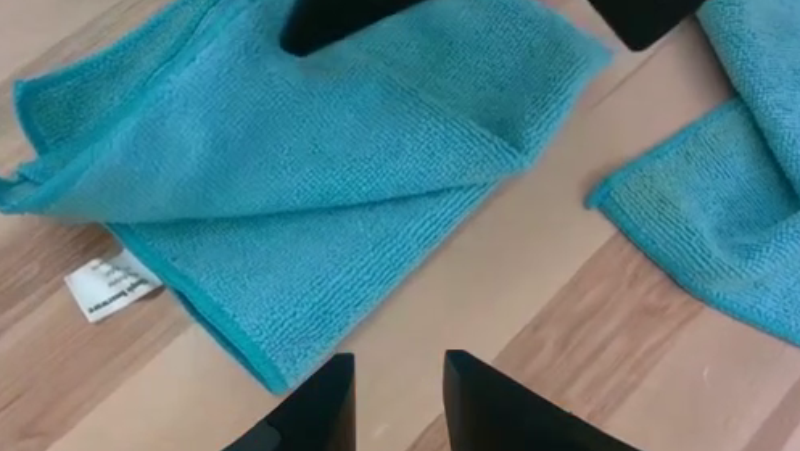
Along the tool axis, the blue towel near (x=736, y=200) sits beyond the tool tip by 0.120 metres.
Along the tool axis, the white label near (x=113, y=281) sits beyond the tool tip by 0.087 metres.
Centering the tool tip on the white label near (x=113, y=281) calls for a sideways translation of 0.099 metres left.
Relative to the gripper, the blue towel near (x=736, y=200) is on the right.
